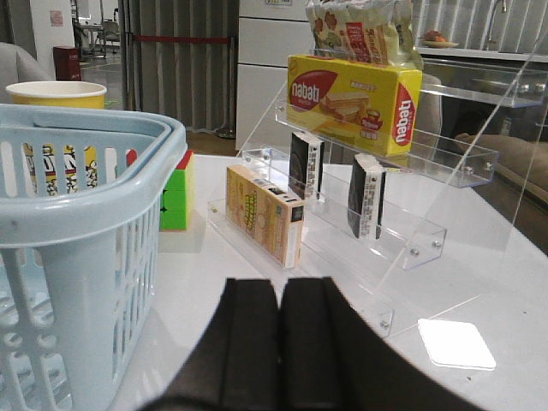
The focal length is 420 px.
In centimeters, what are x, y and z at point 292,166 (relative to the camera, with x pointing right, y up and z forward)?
(2.7, 3.7, 53.1)

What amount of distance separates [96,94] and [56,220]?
1.304ft

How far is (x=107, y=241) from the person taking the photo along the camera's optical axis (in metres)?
0.23

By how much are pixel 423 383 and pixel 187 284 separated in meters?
0.42

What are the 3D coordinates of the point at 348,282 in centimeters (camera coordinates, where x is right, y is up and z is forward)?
(9.0, -10.1, 49.1)

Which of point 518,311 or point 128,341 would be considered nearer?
point 128,341

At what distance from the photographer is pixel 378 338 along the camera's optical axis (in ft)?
0.27

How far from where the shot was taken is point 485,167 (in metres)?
0.41

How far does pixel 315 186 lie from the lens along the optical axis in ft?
1.67

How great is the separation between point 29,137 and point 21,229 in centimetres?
23.4

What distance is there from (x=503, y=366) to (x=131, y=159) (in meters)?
0.39

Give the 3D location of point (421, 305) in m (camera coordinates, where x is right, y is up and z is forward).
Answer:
(0.163, -0.119, 0.461)

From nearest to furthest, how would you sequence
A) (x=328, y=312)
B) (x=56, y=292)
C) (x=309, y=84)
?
(x=328, y=312)
(x=56, y=292)
(x=309, y=84)

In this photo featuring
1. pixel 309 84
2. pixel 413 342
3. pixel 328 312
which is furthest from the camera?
pixel 309 84

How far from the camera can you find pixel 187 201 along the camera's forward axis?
0.58m

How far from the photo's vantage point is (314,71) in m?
0.53

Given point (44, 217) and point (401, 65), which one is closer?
point (44, 217)

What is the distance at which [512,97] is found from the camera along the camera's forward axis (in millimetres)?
382

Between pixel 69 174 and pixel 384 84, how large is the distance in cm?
32.6

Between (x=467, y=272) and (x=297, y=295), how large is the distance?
1.634ft

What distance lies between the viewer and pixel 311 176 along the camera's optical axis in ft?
1.65

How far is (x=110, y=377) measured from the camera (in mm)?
289
